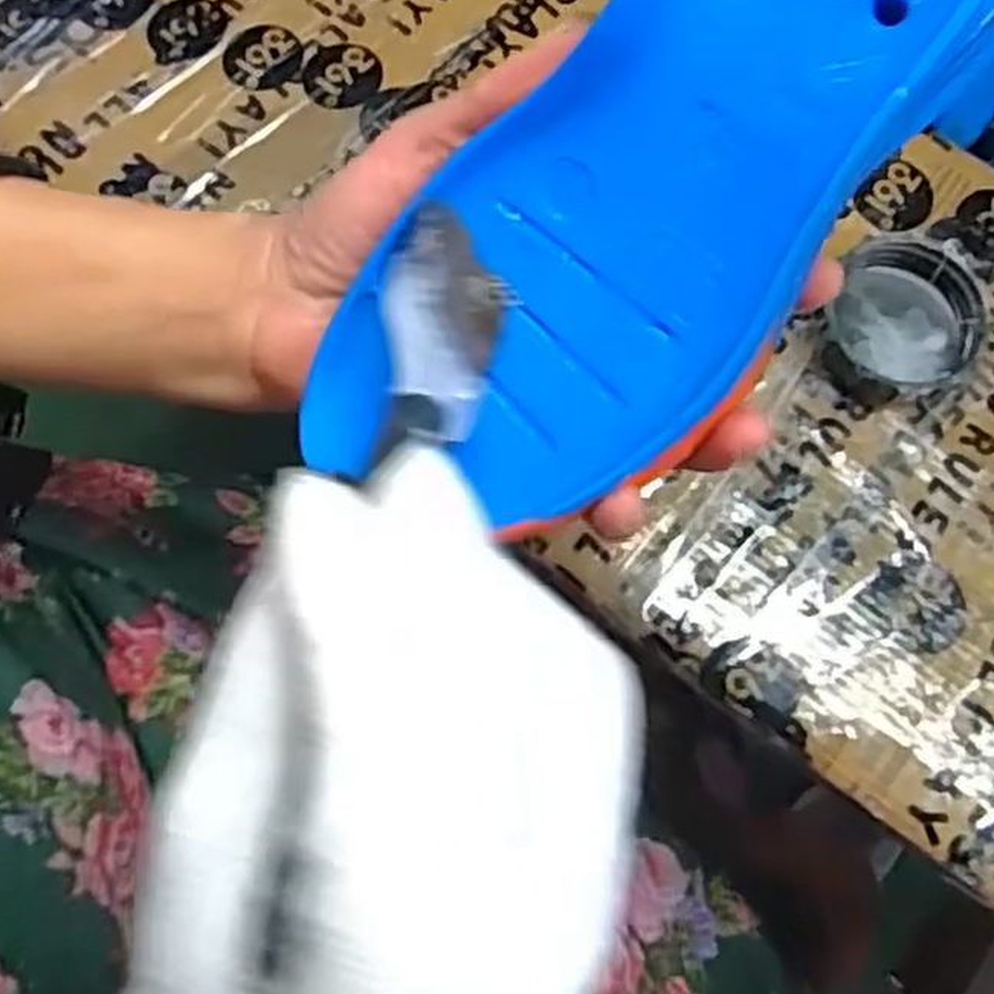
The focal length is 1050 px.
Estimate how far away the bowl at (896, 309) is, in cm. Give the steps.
Endpoints: (907, 233), (907, 397)
Real span ≈ 6.3 cm
Span in the image = 397 − 233 = 164 px
Depth = focal length × real span / span in the image = 1050 × 6.3 / 164 = 40.3 cm
